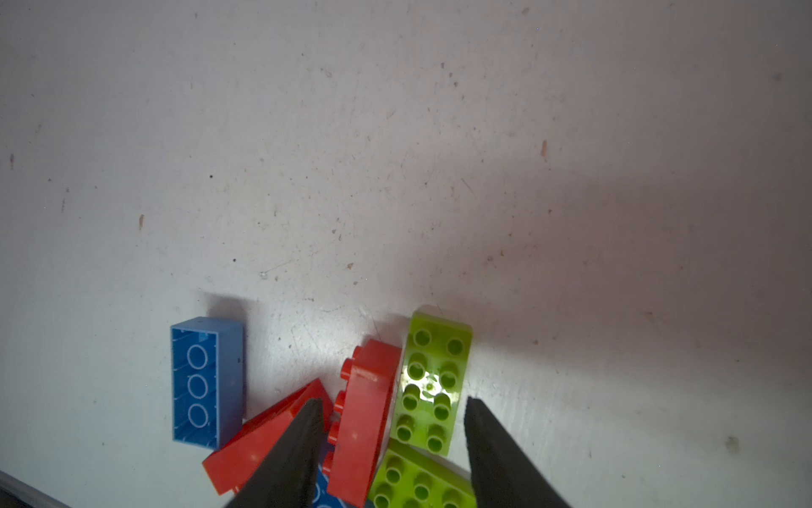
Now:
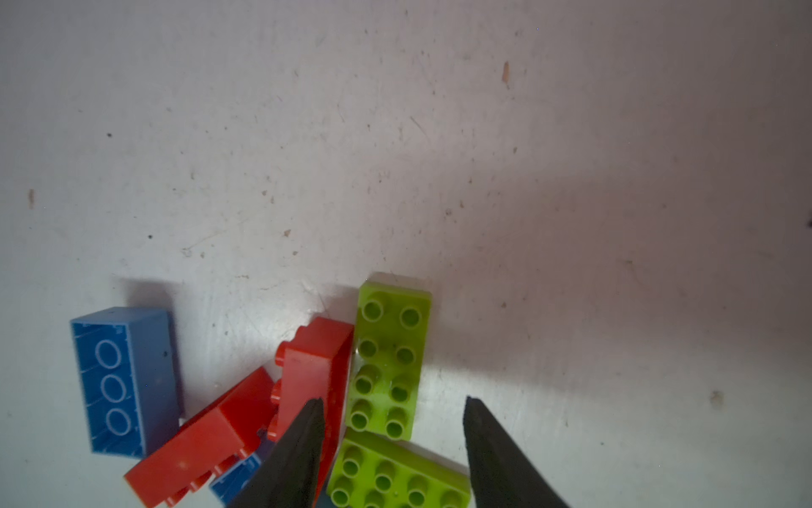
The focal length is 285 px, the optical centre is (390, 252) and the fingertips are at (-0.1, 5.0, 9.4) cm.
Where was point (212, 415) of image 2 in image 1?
[284, 416]
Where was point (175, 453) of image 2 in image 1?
[248, 447]
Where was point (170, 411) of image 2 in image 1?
[237, 410]
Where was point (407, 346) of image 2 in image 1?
[450, 372]
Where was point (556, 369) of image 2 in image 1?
[581, 404]
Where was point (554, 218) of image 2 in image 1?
[583, 270]
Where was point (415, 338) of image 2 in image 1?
[458, 365]
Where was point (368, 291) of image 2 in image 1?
[419, 321]
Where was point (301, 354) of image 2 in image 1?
[363, 370]
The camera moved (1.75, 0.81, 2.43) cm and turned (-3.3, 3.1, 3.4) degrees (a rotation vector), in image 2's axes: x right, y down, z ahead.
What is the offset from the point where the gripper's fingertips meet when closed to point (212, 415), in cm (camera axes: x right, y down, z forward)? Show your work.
Match in image 1: (284, 416)
Lens distortion: small
Corrected for the turn = (284, 416) rotated by (3.3, -3.1, -3.4) degrees = (279, 404)
Disparity in x = 279 - 212 = 67 px
Pixels from centre = 279 - 390 = -111 px
Depth = (focal length * move right - pixels from centre * move ahead) / disparity = (285 * 1.75 - (-111) * 2.43) / 67 = (498.75 - (-269.73)) / 67 = 768.48 / 67 = 11.5 cm
Right of the camera: about -7.2 cm
Down from the camera: about 6.2 cm
Offset = (right, down, depth) - fingertips = (-7.2, 6.2, 11.5) - (-0.1, 5.0, 9.4) = (-7.1, 1.2, 2.1) cm
Between the fingers? no
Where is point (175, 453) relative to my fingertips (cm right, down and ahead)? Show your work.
Match in image 1: (248, 447)
Lens distortion: small
Corrected for the turn = (248, 447) rotated by (3.3, -3.1, -3.4) degrees = (245, 437)
Disparity in x = 245 - 175 = 70 px
Pixels from centre = 245 - 390 = -145 px
Depth = (focal length * move right - pixels from centre * move ahead) / disparity = (285 * 1.75 - (-145) * 2.43) / 70 = (498.75 - (-352.35)) / 70 = 851.1 / 70 = 12.2 cm
Right of the camera: about -9.2 cm
Down from the camera: about 8.1 cm
Offset = (right, down, depth) - fingertips = (-9.2, 8.1, 12.2) - (-0.1, 5.0, 9.4) = (-9.1, 3.1, 2.8) cm
Between the fingers? no
